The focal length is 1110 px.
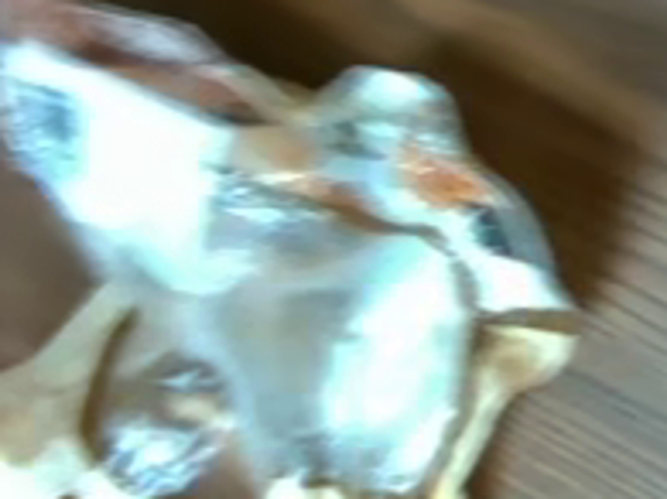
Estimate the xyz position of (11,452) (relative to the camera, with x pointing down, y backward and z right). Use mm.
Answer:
(51, -309, -77)

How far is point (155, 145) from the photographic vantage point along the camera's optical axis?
0.227 meters

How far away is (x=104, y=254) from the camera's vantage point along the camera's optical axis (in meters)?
0.263

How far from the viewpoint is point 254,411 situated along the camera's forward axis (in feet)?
0.868

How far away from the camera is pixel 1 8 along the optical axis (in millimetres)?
247

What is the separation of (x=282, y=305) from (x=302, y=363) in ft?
0.050

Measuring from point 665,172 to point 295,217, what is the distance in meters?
0.071

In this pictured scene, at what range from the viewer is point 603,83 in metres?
0.203

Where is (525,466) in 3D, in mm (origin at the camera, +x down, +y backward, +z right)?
(52, -263, 46)

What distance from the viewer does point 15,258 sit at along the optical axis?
0.358 meters

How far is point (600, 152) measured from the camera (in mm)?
211

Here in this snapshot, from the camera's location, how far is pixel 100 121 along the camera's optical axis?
23.3 centimetres

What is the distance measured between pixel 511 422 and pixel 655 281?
0.059 m

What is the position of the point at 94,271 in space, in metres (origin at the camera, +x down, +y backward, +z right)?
(0.006, -0.336, -0.063)

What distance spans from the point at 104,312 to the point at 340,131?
0.141 m

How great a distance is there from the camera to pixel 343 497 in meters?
0.264
